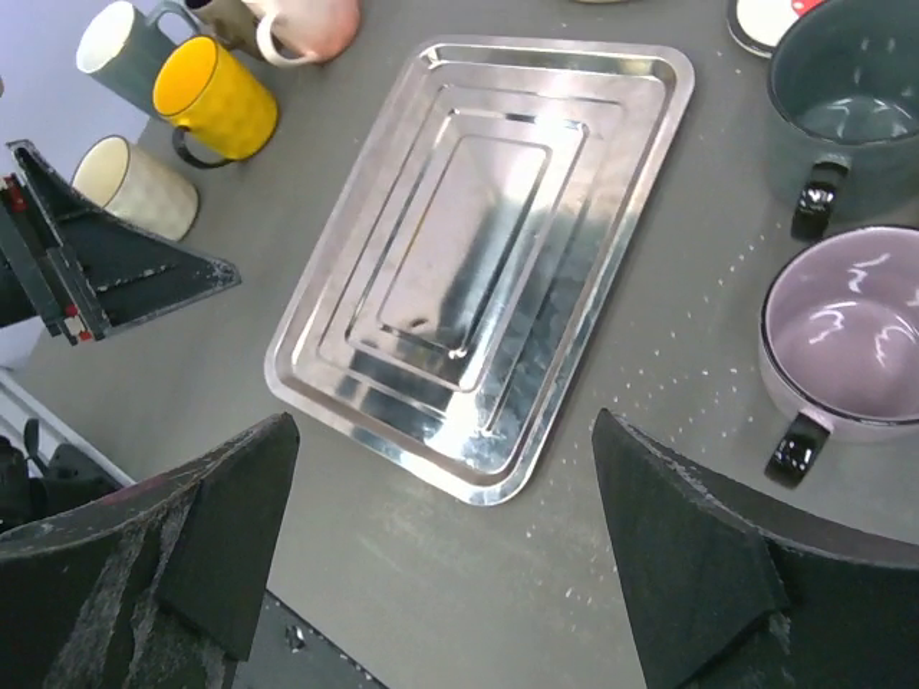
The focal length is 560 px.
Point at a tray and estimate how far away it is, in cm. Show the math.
Pixel: (438, 319)
Endpoints: (382, 454), (556, 40)
Apparent span = √((556 - 382)² + (454 - 40)²) = 449 px
Actual span ≈ 34.8 cm
Depth = focal length · actual span / apparent span = 560 · 34.8 / 449 = 43.4 cm
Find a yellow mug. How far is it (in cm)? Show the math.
Pixel: (211, 99)
Endpoints: (173, 144), (246, 71)
Apparent span = √((246 - 173)² + (144 - 71)²) = 103 px
Actual span ≈ 9.9 cm
Depth = focal length · actual span / apparent span = 560 · 9.9 / 103 = 53.8 cm
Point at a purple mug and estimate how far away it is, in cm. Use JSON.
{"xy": [840, 307], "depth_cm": 31.6}
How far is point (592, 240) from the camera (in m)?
0.39
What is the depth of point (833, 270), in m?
0.29
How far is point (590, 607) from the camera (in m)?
0.33
